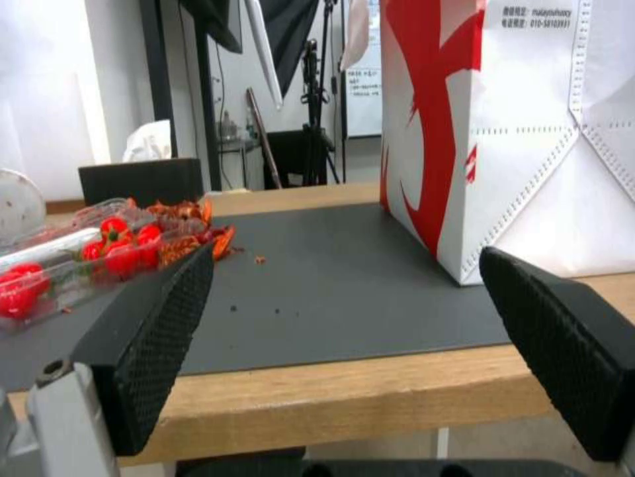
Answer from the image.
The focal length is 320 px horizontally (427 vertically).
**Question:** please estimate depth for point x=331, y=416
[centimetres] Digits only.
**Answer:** 18.0

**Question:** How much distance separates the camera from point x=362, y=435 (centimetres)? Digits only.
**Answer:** 18.3

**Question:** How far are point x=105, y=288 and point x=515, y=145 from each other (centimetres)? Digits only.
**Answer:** 37.4

